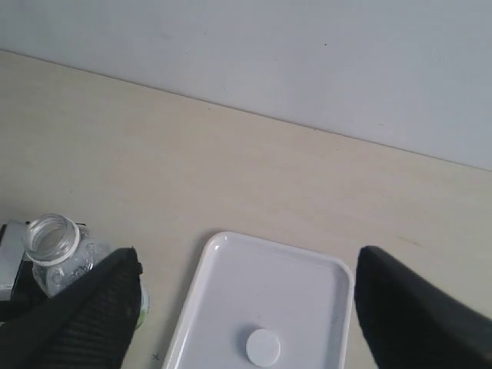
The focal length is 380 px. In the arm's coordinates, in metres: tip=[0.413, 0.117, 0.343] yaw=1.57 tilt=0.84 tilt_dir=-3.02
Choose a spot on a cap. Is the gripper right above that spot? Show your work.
Cap: pixel (263, 348)
Spot straight below the gripper: (278, 343)
Error right in the image ≈ -0.018 m
Error up in the image ≈ -0.005 m
Image right, in the arm's axes = (cos(yaw), sin(yaw)) = (cos(1.57), sin(1.57)) = (0.001, 1.000)
Image up, in the arm's axes = (-sin(yaw), cos(yaw)) = (-1.000, 0.001)
Move = error right × image right + error up × image up = -0.018 × (0.001, 1.000) + (-0.005) × (-1.000, 0.001) = (0.005, -0.018) m
Target = tip + move = (0.413, 0.117) + (0.005, -0.018) = (0.418, 0.099) m
Distance to move = √(0.005² + (-0.018)²) = 0.019 m
Lined up (within 0.02 m)? 0.019 < 0.02, so yes
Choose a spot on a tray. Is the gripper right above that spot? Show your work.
Tray: pixel (292, 280)
Spot straight below the gripper: (278, 343)
Error right in the image ≈ 0.019 m
Error up in the image ≈ 0.074 m
Image right, in the arm's axes = (cos(yaw), sin(yaw)) = (cos(1.57), sin(1.57)) = (0.001, 1.000)
Image up, in the arm's axes = (-sin(yaw), cos(yaw)) = (-1.000, 0.001)
Move = error right × image right + error up × image up = 0.019 × (0.001, 1.000) + 0.074 × (-1.000, 0.001) = (-0.074, 0.019) m
Target = tip + move = (0.413, 0.117) + (-0.074, 0.019) = (0.339, 0.136) m
Distance to move = √((-0.074)² + 0.019²) = 0.076 m
Lined up (within 0.02 m)? 0.076 ≥ 0.02, so no
